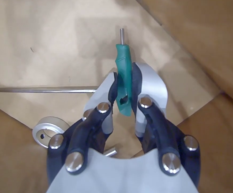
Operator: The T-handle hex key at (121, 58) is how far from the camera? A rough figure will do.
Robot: The depth is 0.11 metres.
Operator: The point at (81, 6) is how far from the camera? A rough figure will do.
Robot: The depth is 0.11 metres.
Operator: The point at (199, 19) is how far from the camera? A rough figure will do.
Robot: The depth is 0.06 metres.
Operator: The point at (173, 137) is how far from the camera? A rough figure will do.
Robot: The depth is 0.07 metres.
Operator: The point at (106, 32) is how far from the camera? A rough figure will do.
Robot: The depth is 0.12 metres.
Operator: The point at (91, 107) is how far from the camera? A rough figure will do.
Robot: The depth is 0.10 metres.
